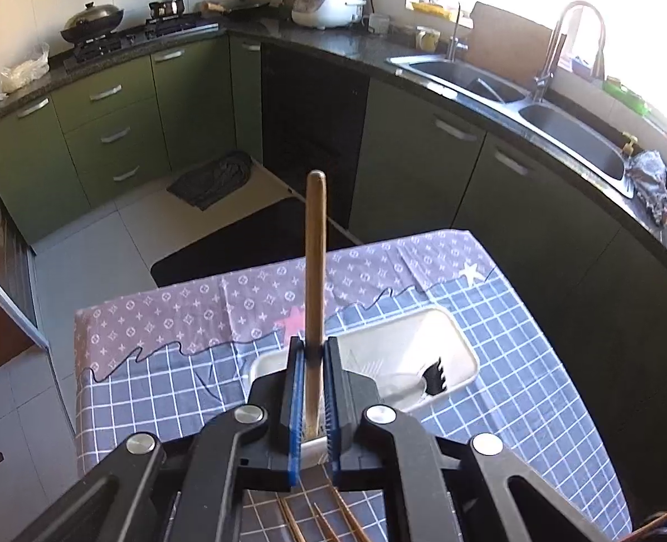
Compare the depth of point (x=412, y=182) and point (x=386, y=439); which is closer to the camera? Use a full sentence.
Point (x=412, y=182) and point (x=386, y=439) differ in depth, and the closer of them is point (x=386, y=439).
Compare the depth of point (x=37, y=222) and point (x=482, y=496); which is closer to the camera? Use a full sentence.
Point (x=37, y=222) and point (x=482, y=496) differ in depth, and the closer of them is point (x=482, y=496).
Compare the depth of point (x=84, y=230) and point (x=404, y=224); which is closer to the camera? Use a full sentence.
Point (x=84, y=230) and point (x=404, y=224) differ in depth, and the closer of them is point (x=404, y=224).
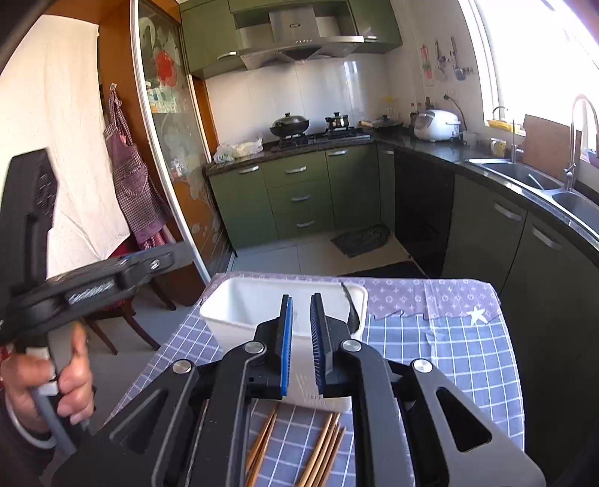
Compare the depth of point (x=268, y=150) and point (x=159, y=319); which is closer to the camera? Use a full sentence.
Point (x=268, y=150) and point (x=159, y=319) differ in depth, and the closer of them is point (x=159, y=319).
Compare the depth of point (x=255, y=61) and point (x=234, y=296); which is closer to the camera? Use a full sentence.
Point (x=255, y=61) and point (x=234, y=296) differ in depth, and the closer of them is point (x=234, y=296).
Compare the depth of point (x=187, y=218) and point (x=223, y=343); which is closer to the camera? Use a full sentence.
Point (x=187, y=218) and point (x=223, y=343) differ in depth, and the closer of them is point (x=223, y=343).
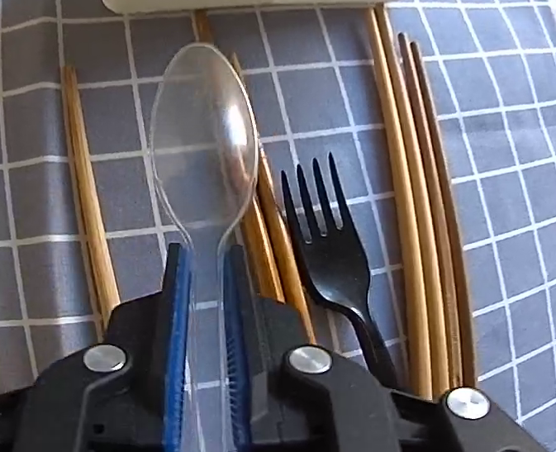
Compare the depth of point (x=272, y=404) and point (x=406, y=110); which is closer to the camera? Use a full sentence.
Point (x=272, y=404) and point (x=406, y=110) differ in depth, and the closer of them is point (x=272, y=404).
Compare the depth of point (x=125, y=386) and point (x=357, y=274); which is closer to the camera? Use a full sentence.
Point (x=125, y=386) and point (x=357, y=274) differ in depth, and the closer of them is point (x=125, y=386).
